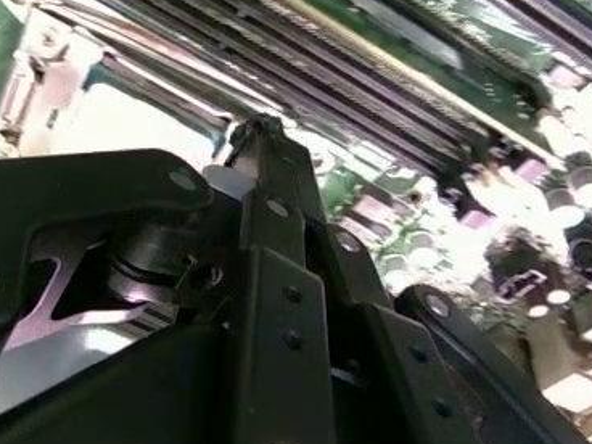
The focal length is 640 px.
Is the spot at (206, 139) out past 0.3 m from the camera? no
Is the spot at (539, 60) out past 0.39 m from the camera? no
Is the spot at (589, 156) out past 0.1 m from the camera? yes
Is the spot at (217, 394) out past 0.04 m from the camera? yes
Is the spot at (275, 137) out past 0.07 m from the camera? yes
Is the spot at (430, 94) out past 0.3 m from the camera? no
